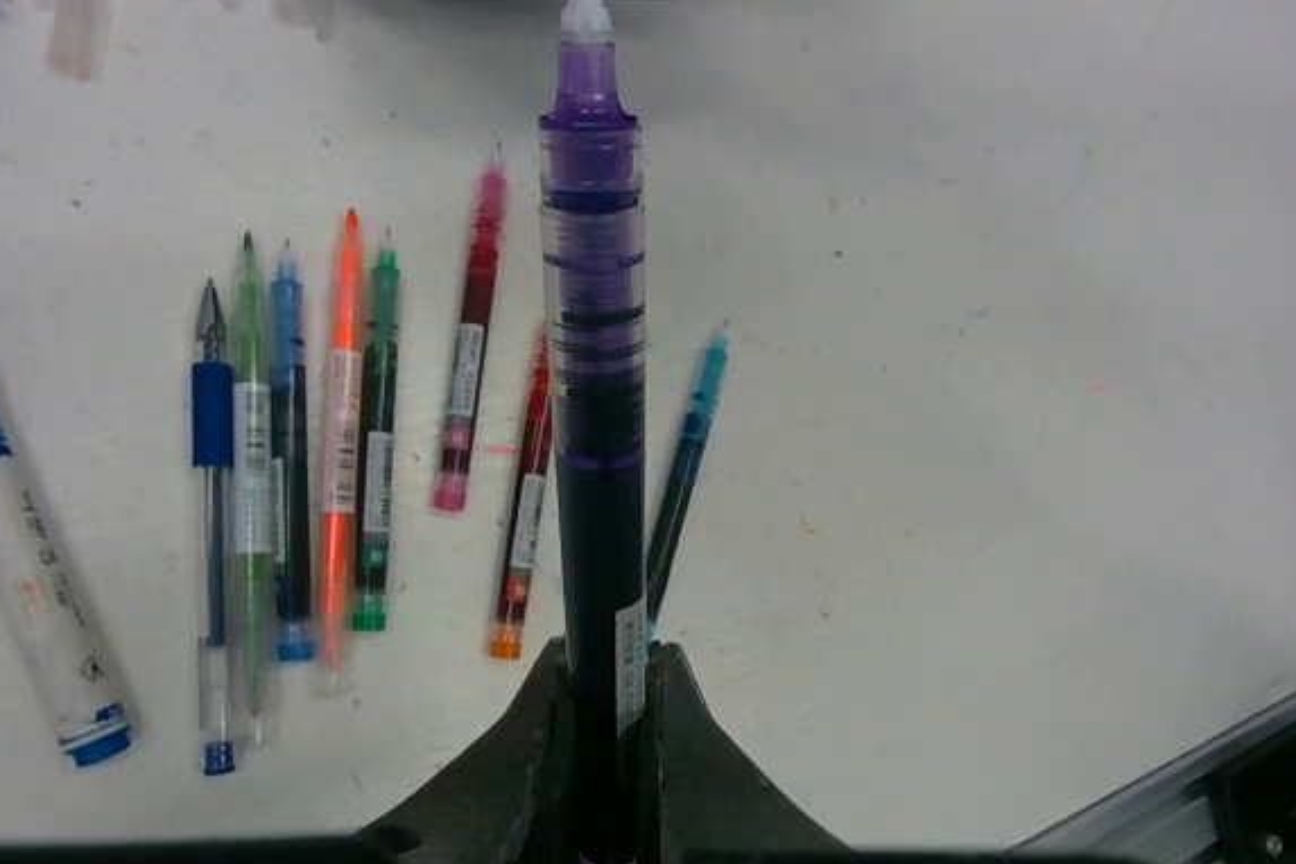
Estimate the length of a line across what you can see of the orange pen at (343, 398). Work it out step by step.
True span ≈ 14.4 cm
Opposite edges: (329, 690), (352, 212)
Span in pixels = sqrt((352 - 329)^2 + (690 - 212)^2) = 479 px
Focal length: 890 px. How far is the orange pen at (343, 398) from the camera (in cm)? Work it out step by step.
Distance = focal length * true span / span in pixels = 890 * 14.4 / 479 = 26.8 cm
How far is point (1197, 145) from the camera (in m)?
0.452
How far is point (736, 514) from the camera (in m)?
0.317
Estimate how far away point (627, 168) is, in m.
0.079
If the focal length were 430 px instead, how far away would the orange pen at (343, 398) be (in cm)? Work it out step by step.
Distance = focal length * true span / span in pixels = 430 * 14.4 / 479 = 12.9 cm
